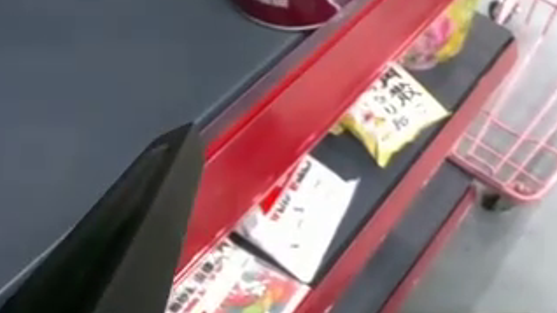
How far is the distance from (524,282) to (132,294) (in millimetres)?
1264

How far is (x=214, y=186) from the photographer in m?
0.244

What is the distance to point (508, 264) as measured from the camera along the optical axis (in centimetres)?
121.5

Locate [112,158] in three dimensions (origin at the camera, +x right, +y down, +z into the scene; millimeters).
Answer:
(-62, 1, 240)

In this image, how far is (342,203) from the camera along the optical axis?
67.3 centimetres

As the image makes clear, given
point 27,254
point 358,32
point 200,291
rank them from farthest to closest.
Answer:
1. point 200,291
2. point 358,32
3. point 27,254

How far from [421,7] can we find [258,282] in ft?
1.252

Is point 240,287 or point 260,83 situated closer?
point 260,83

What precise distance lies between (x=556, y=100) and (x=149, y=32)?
52.52 inches

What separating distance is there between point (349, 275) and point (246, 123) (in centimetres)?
45.7

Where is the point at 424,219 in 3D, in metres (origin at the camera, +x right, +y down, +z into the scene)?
(0.290, 0.125, 1.110)

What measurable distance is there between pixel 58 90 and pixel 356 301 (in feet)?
2.784

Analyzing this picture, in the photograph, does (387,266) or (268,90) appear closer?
(268,90)

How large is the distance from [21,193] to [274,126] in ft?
0.326

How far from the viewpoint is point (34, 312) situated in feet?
0.276

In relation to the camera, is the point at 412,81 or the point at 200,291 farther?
the point at 412,81

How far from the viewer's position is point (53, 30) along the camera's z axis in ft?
0.917

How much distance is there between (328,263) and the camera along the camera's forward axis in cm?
64.8

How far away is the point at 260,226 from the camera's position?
63.6cm

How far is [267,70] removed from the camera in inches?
10.45

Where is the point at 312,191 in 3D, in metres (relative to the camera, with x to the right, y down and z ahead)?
(0.041, 0.041, 0.663)

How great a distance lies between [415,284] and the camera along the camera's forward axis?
1077 mm

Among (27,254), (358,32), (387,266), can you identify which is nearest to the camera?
(27,254)
